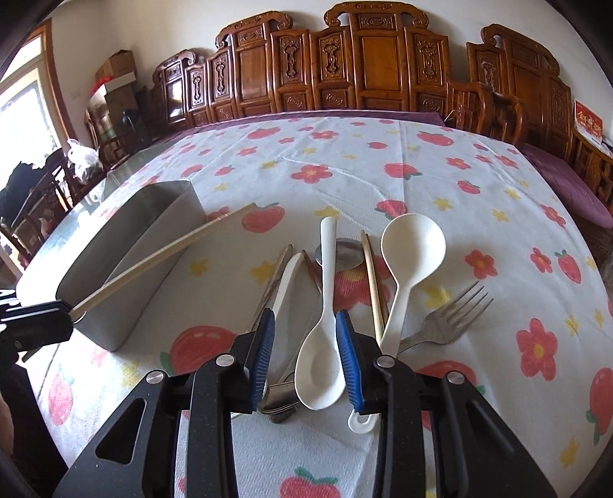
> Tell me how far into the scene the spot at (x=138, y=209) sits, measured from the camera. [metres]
In camera coordinates, the spot at (x=138, y=209) has a depth of 0.270 metres.
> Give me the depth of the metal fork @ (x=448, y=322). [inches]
The camera sees the metal fork @ (x=448, y=322) at a depth of 5.6 inches.
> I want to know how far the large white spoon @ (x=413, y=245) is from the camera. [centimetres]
From the lens, the large white spoon @ (x=413, y=245) is about 18.0 centimetres away.
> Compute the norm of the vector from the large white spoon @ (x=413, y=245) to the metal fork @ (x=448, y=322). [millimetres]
Between the large white spoon @ (x=413, y=245) and the metal fork @ (x=448, y=322), the distance is 69 millimetres.
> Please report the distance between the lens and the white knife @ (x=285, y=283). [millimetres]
The white knife @ (x=285, y=283) has a depth from the camera of 181 millimetres.
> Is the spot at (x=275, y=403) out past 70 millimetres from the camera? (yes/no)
yes
